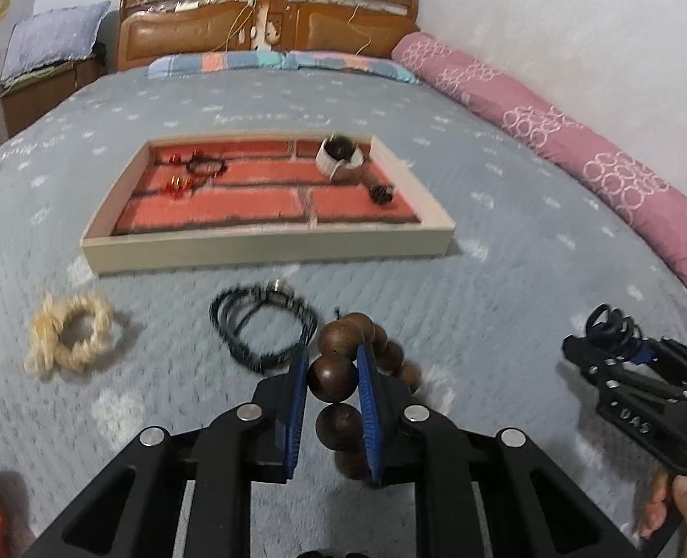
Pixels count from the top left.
Query: does the camera sit more than 2000 mm from point (454, 47)
Result: Nope.
Query: Compute the depth of point (541, 355) in camera coordinates. [millimeters]
Result: Approx. 227 mm.
Query: Note to self: check how much farther point (491, 50) is from the camera than point (346, 425). [millimeters]
Result: Approx. 944 mm.
Query: How far away from the viewer does point (66, 266) sit (millimeters)?
Result: Approx. 209 mm.
Query: Estimate, in the real 3D scene, the distance from point (469, 197) to point (454, 47). [millimeters]
Result: Approx. 1451 mm.
